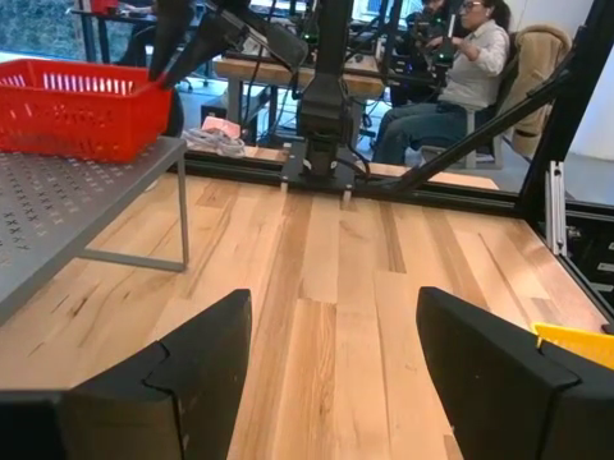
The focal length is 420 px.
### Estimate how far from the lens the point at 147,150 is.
370 mm

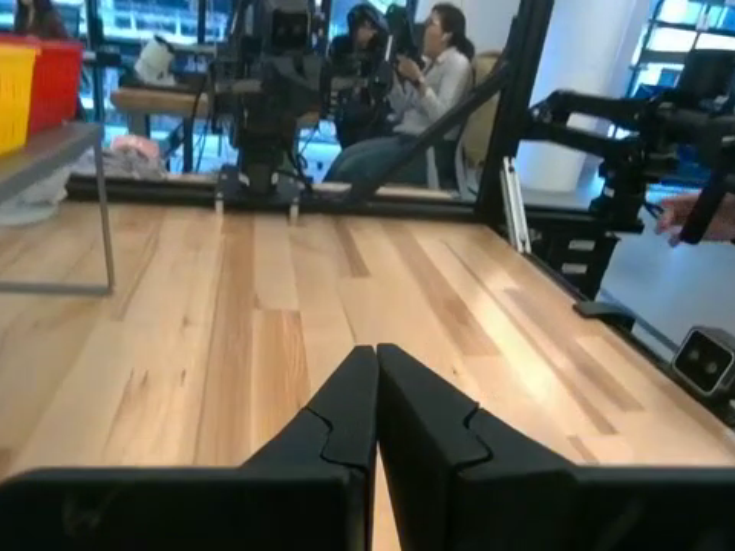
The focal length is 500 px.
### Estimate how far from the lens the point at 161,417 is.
314 mm

